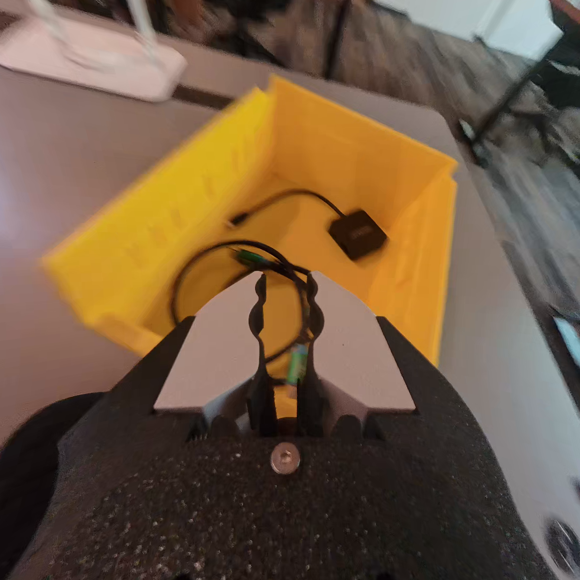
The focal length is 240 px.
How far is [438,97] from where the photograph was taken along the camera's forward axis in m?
2.28

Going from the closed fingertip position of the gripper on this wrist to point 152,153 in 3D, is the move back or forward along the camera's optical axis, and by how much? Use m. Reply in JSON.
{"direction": "forward", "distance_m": 0.172}

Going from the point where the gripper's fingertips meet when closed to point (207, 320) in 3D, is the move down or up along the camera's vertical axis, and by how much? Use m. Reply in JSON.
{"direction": "down", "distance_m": 0.020}

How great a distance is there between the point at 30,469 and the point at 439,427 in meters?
0.23

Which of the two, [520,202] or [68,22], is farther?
[520,202]

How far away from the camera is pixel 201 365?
74 mm

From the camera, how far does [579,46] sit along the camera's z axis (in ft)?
4.67

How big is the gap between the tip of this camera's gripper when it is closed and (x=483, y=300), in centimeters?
29.5

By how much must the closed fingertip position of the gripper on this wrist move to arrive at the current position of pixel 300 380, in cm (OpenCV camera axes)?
(1.0, 8.0, 5.0)

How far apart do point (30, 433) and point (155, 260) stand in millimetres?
138

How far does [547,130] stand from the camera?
196.3cm

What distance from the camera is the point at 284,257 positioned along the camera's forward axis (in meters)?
0.26

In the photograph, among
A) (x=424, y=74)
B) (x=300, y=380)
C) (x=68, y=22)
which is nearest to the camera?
(x=300, y=380)

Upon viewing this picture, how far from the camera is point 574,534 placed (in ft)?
0.67

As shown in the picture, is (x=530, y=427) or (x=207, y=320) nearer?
(x=207, y=320)

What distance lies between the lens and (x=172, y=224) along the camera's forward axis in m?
0.20

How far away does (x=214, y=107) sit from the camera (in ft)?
1.27

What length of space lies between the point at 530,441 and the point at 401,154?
31.4 centimetres

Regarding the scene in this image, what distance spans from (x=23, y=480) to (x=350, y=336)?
8.52 inches

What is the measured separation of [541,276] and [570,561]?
5.748 feet

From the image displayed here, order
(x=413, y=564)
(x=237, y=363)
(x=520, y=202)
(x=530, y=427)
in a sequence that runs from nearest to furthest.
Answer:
1. (x=413, y=564)
2. (x=237, y=363)
3. (x=530, y=427)
4. (x=520, y=202)

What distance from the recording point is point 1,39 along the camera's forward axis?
361 mm

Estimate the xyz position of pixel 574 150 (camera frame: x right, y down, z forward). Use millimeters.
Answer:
(2664, -1309, 2279)

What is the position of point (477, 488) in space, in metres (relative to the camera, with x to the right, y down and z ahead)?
(0.038, 0.040, 0.049)

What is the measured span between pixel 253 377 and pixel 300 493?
31 mm

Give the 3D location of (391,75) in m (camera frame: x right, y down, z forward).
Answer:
(0.967, -2.047, 2.321)

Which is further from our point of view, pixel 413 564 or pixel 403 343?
pixel 403 343
